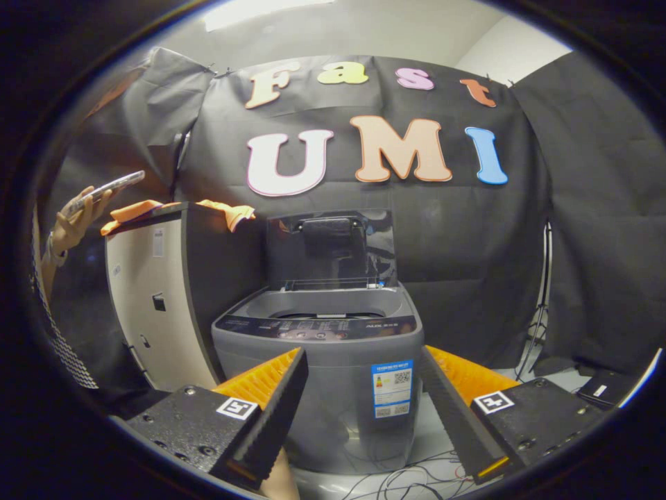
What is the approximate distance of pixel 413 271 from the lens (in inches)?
27.00

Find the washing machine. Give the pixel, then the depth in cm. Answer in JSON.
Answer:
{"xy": [322, 375], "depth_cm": 24.5}

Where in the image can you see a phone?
[112, 185]

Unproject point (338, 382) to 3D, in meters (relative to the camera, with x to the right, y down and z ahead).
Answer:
(0.001, 0.190, 0.242)

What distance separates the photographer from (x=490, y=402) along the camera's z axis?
0.168 ft

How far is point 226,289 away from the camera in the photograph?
438 mm

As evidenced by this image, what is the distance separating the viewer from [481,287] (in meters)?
0.663

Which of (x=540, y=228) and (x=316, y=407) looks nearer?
(x=316, y=407)

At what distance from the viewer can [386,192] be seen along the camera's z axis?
27.14 inches

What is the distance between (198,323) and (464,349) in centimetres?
85.3

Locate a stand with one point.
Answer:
[540,312]

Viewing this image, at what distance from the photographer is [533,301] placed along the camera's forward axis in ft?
2.084

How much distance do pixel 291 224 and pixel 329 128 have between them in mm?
438

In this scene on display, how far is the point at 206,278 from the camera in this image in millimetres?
376

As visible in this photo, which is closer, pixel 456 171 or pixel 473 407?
pixel 473 407

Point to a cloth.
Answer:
(145, 210)

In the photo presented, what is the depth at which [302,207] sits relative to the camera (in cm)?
69.2

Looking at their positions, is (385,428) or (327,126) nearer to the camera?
(385,428)

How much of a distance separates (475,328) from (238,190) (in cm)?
101.5

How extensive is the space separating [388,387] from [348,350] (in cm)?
8.6

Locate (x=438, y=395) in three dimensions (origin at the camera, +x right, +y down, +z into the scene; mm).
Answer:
(51, 86, 85)

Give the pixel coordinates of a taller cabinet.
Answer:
(155, 306)
